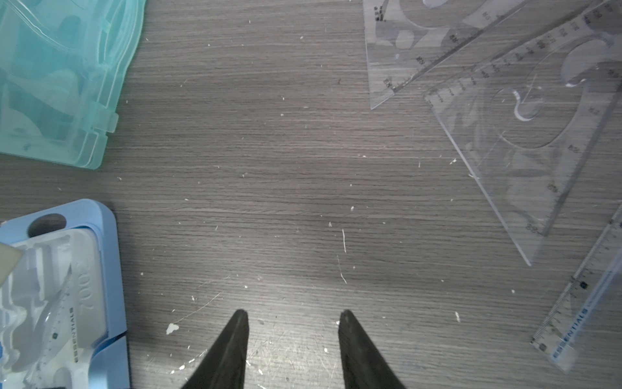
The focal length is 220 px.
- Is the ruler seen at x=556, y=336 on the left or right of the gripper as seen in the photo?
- right
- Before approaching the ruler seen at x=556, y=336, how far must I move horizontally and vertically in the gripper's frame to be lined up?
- 17.1 centimeters right, then 5.6 centimeters down
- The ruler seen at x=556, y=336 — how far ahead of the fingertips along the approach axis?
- 3.0 centimeters
